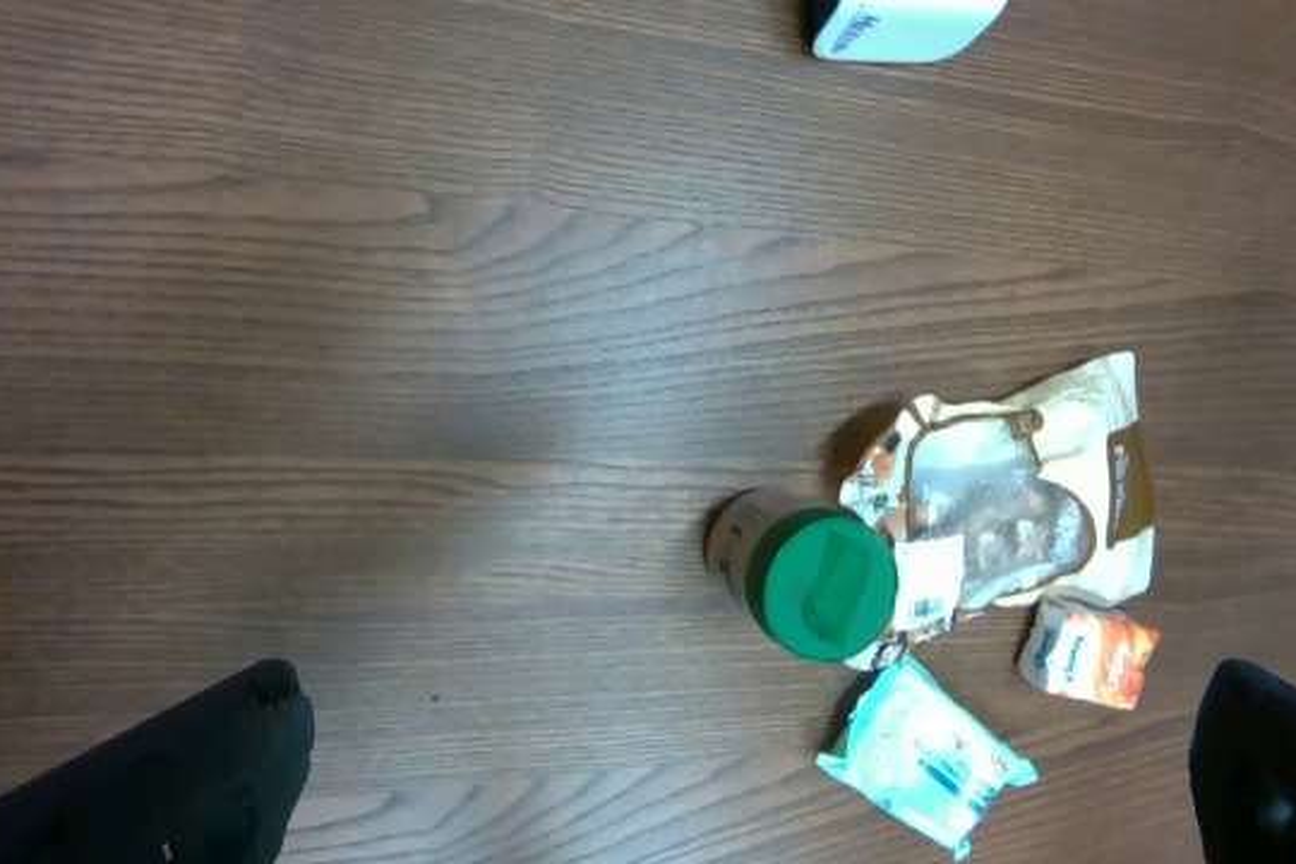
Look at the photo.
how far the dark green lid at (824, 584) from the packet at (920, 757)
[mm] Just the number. 166
